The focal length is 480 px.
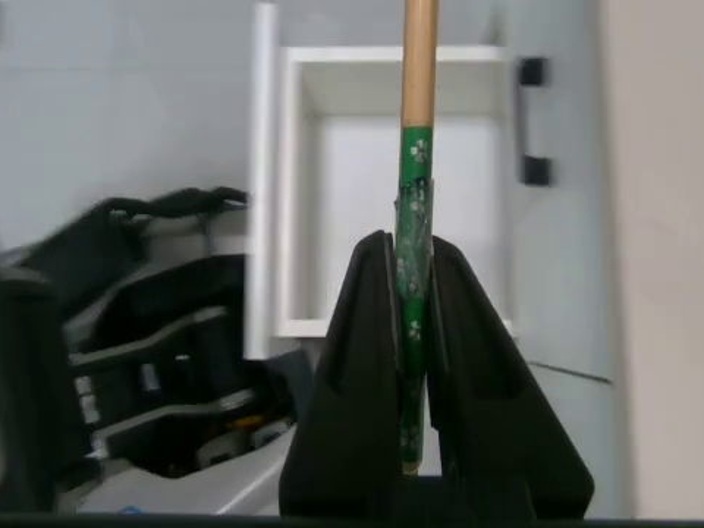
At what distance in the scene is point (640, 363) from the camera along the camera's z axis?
23.6cm

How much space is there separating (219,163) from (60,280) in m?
0.420

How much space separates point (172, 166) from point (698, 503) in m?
1.127

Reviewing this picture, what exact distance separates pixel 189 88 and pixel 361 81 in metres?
0.707

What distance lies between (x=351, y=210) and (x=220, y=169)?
556 mm

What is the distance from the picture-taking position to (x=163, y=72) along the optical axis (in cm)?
115.5

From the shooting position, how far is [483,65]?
544 millimetres

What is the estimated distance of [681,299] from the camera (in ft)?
0.785

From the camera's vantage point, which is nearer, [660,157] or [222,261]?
[660,157]

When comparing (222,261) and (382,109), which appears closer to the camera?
(382,109)

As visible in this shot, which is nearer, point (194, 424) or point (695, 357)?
point (695, 357)

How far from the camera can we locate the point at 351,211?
66.6 cm

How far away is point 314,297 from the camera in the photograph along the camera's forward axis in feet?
2.173

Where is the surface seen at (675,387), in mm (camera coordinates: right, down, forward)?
(163, 63, 235)

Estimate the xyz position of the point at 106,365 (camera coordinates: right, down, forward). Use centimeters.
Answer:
(-40.7, 16.9, 81.2)

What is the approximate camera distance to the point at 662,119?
249 millimetres

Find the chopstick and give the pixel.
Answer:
(418, 74)

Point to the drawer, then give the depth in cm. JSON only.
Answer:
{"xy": [351, 184], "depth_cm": 67.0}

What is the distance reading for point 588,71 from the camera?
27.0 cm
